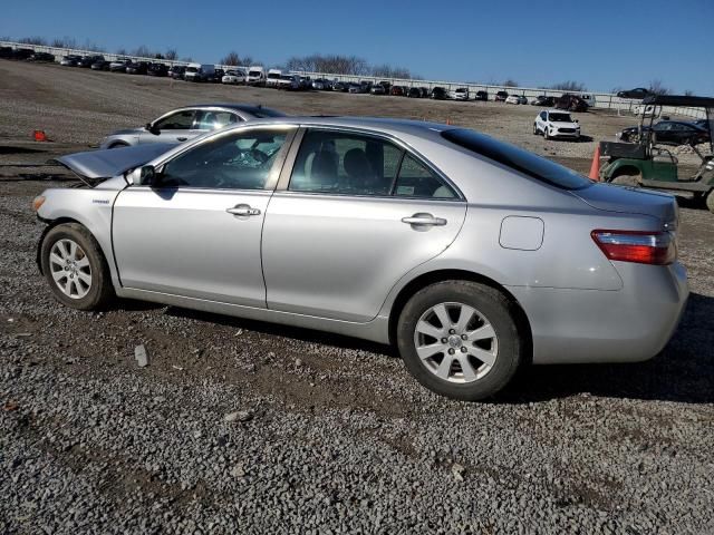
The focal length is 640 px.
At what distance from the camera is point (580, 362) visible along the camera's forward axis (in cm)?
368

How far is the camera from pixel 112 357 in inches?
170

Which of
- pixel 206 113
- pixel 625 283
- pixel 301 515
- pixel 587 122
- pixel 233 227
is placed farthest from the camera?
pixel 587 122

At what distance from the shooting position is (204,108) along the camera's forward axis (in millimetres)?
11586

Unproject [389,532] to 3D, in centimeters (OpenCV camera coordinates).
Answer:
(14, 110, 268)

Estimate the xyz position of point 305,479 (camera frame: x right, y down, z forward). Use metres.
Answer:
(-0.24, 1.00, 3.03)

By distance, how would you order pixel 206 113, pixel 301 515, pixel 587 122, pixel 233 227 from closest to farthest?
pixel 301 515
pixel 233 227
pixel 206 113
pixel 587 122

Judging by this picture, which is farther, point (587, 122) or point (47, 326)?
point (587, 122)

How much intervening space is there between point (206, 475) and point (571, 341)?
2.08 metres

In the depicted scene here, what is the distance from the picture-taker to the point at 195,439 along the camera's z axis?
10.9 ft

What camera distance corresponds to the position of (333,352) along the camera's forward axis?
4.59 metres

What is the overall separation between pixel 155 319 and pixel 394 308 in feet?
6.96

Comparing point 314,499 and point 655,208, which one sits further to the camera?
point 655,208

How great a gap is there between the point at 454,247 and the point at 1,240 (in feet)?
19.1

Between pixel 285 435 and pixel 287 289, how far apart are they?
1114 millimetres

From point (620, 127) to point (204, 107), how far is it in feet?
125

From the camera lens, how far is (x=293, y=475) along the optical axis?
10.0 ft

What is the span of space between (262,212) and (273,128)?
65 cm

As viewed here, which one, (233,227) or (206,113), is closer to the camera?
(233,227)

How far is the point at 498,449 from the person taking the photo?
11.0 feet

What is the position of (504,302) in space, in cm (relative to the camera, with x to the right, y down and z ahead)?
(84, 20, 367)

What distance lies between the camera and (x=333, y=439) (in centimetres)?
340

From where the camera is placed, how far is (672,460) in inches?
130
